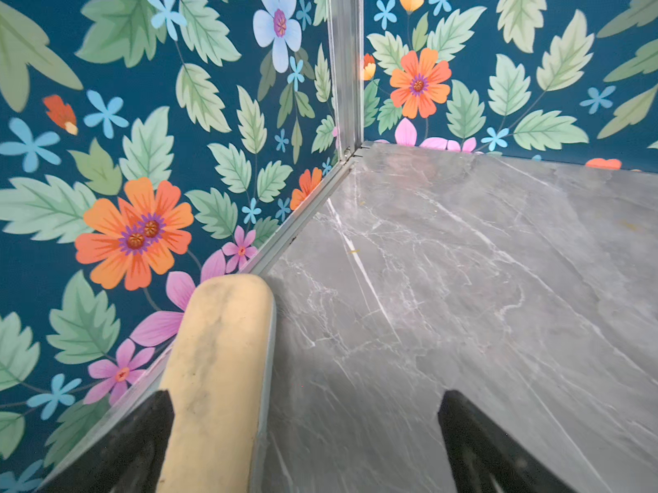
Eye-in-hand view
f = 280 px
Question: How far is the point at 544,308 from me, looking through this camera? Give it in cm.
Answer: 23.5 centimeters

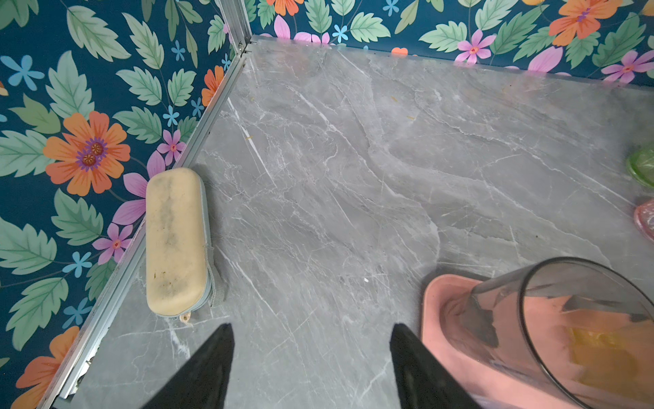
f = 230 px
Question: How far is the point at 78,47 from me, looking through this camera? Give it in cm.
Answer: 26.9 centimeters

